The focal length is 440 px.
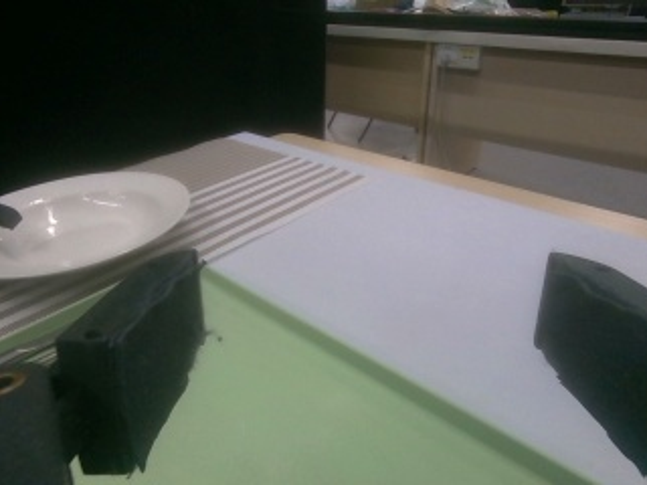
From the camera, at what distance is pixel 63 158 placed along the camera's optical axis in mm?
610

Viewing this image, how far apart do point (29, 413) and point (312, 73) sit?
1067mm

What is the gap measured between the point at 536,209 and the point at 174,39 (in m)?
0.58

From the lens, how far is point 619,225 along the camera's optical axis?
46.4 centimetres

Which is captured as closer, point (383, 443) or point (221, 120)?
point (383, 443)

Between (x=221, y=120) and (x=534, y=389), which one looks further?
(x=221, y=120)

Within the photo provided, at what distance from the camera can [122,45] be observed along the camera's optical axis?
2.040 feet

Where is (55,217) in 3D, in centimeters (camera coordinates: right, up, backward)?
(-27.5, 2.6, -45.3)

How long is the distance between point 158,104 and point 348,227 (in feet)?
1.38

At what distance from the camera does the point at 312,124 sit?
1.07 metres

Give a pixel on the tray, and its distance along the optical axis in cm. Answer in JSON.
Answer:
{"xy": [306, 405], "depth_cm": 25.6}

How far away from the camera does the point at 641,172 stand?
4.257ft

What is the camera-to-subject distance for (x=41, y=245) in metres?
0.42

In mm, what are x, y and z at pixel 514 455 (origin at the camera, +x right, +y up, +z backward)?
(97, -109, -221)

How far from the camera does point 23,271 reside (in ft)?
1.13

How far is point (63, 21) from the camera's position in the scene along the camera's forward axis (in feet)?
1.84

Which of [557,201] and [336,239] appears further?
[557,201]

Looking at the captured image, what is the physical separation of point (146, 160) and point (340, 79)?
4.194ft
